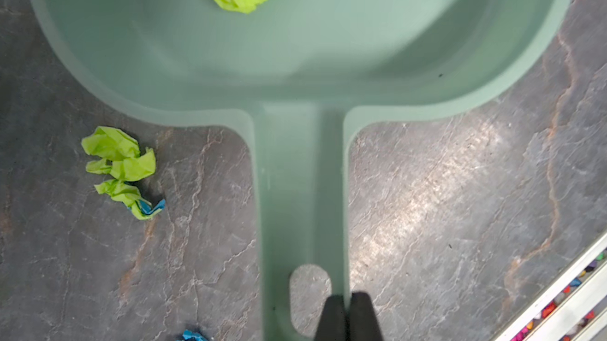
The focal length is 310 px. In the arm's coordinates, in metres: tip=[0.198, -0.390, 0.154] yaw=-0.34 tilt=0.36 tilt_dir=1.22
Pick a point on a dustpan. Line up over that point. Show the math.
Dustpan: pixel (372, 32)
Spot straight below the gripper: (336, 188)
Error right in the image ≈ 0.013 m
Error up in the image ≈ 0.083 m
Image right, in the arm's axes = (cos(yaw), sin(yaw)) = (cos(-0.34), sin(-0.34)) = (0.943, -0.333)
Image up, in the arm's axes = (-sin(yaw), cos(yaw)) = (0.333, 0.943)
Move = error right · image right + error up · image up = 0.013 · (0.943, -0.333) + 0.083 · (0.333, 0.943) = (0.040, 0.074) m
Goal = tip + move = (0.198, -0.390) + (0.040, 0.074) = (0.238, -0.316) m
Length of the move = √(0.040² + 0.074²) = 0.084 m
Lined up to begin with (within 0.02 m)? 0.084 ≥ 0.02, so no
